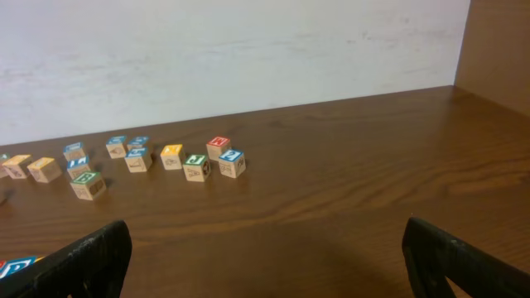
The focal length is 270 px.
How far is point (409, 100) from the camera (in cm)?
61.9
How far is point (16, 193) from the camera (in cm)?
43.8
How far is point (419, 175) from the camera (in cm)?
38.0
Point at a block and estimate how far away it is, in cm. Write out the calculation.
Position in the image: (89, 186)
Edge pixels: (82, 174), (96, 198)
Span in pixels = sqrt((96 - 82)**2 + (198 - 174)**2) = 28 px
Actual span ~ 4.1 cm
Distance = focal length * actual span / span in pixels = 270 * 4.1 / 28 = 39.5 cm
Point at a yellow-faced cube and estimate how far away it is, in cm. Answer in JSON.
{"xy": [45, 169], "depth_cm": 43.6}
